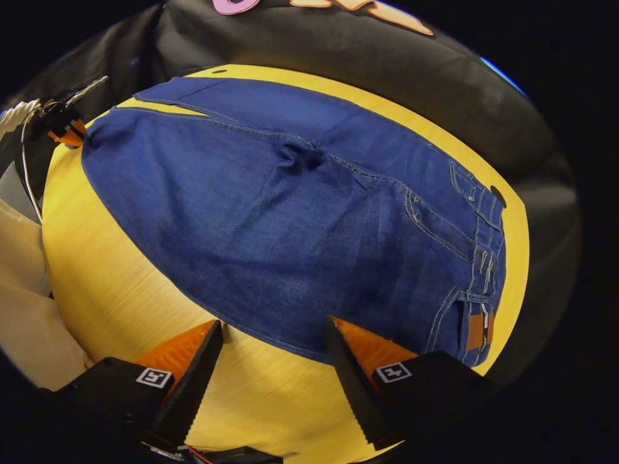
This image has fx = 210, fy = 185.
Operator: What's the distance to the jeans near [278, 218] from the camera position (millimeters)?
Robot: 173 mm
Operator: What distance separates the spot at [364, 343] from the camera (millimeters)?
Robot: 102 mm
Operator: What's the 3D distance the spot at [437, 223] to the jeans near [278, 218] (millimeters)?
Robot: 160 mm
